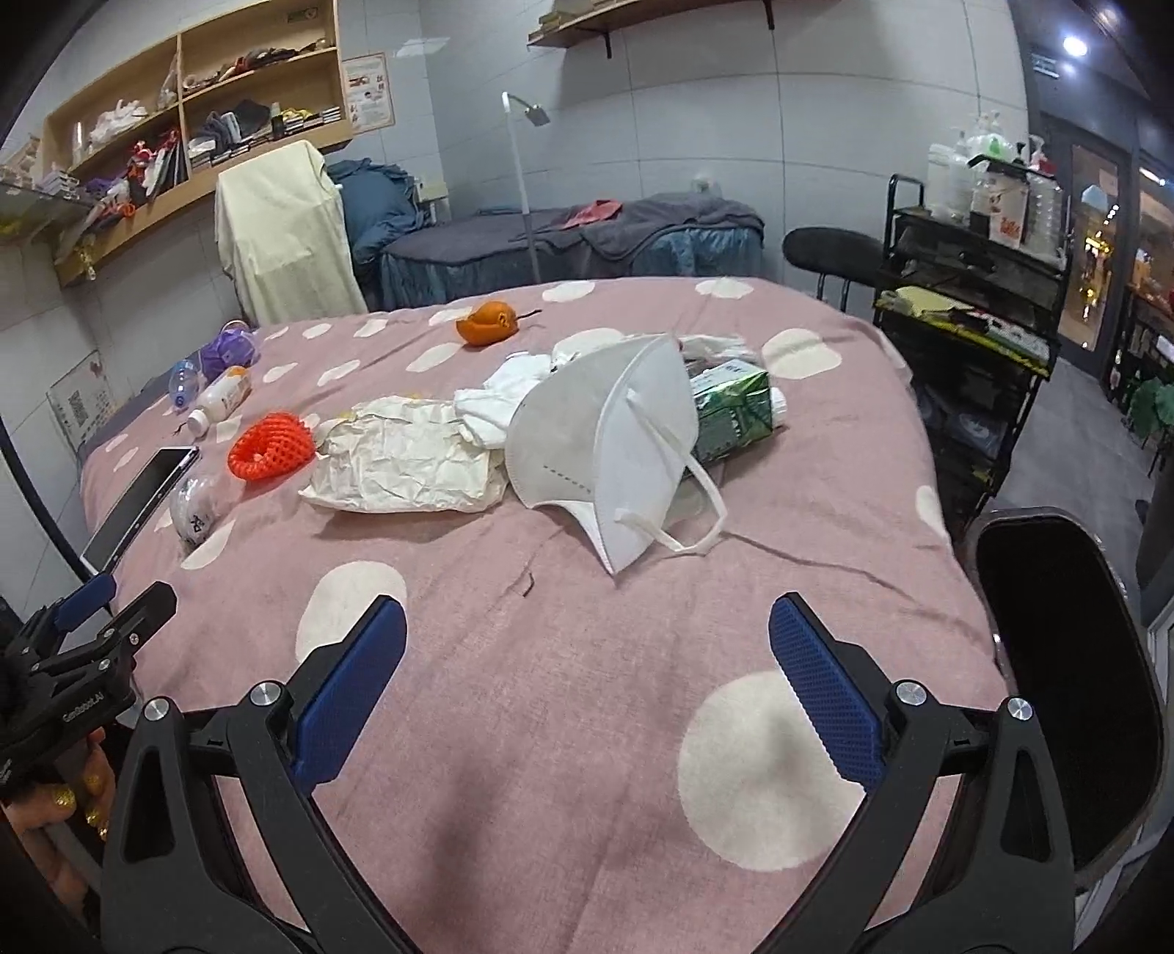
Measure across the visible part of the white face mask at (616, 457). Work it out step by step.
True size ≈ 10.8 cm
Endpoints: (515, 491), (698, 431)
Size in the image = √((698 − 515)² + (491 − 431)²) = 193 px
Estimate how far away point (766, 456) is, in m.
0.276
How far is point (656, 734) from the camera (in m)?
0.128
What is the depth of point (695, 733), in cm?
12.4
